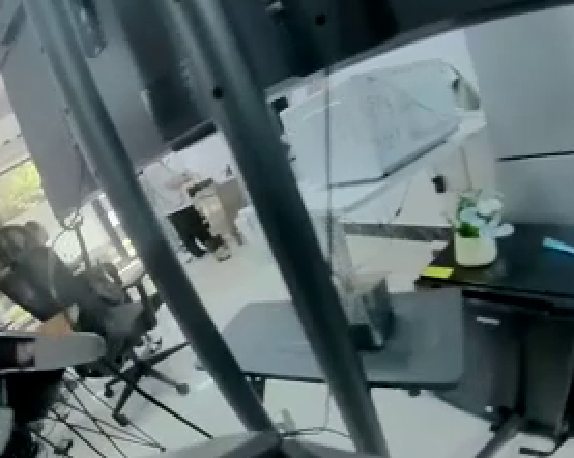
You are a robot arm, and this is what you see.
Q: Can you tell me which is farther away, point 531,425 or point 235,52?
A: point 531,425
Q: How much distance lies between point 318,9 and the stand at pixel 239,135, point to point? Report lengths in centimeters. Just the number.
A: 16.9
Q: How far is the stand at pixel 239,135 from me, looking through this camera? Report lengths in centimeters. Just the number.
A: 26.5
Q: What's the range from the camera to point 400,119? Report lengths in centimeters. Just the number.
A: 77.4
Q: Work out how far point 131,48 is from the camera's viewpoint. Report lengths in centimeters. Just the number.
A: 38.3
Q: Check: point 548,297 nearer than 100cm to camera? Write 1 for yes and 0 for no.
A: 1
